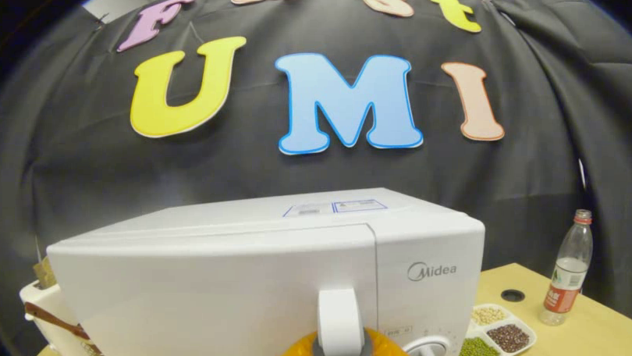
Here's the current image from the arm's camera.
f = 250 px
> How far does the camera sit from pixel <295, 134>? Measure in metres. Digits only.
0.613
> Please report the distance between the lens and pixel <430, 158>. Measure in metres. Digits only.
0.643
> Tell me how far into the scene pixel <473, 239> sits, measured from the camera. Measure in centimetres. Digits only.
13.9
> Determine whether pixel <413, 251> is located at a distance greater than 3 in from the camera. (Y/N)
Y.
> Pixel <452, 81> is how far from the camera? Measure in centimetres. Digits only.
66.9
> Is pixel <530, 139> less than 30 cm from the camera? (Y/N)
N.
